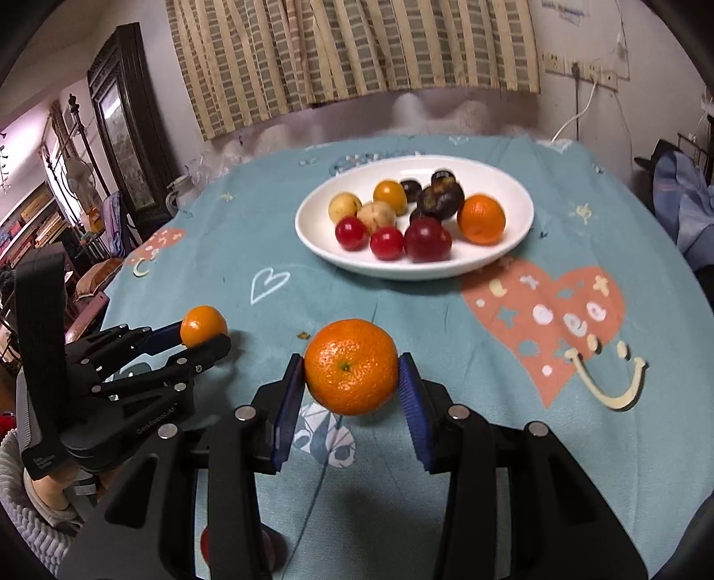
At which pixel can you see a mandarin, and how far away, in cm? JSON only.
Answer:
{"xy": [351, 366], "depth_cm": 10.9}

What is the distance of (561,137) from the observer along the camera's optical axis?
67.8 cm

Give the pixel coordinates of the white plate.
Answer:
[461,255]

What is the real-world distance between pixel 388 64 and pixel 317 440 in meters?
1.08

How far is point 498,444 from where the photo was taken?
0.207 feet

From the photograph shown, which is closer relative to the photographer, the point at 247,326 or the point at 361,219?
the point at 247,326

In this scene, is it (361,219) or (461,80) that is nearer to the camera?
(361,219)

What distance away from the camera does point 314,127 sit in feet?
3.32

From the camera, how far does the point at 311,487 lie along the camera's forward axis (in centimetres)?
12.6

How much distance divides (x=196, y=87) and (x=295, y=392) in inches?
57.90

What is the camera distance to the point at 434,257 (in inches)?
8.37

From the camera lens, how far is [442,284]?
0.22m

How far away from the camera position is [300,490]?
4.96 inches

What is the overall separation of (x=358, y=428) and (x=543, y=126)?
1137 mm

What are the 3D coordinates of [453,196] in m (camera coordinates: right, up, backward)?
(0.085, 0.081, -0.214)

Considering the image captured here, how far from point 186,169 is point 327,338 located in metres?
1.74

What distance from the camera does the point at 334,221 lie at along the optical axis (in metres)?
0.29

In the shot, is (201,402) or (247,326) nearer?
(201,402)

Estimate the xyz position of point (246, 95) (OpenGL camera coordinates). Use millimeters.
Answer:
(-469, 864, -912)
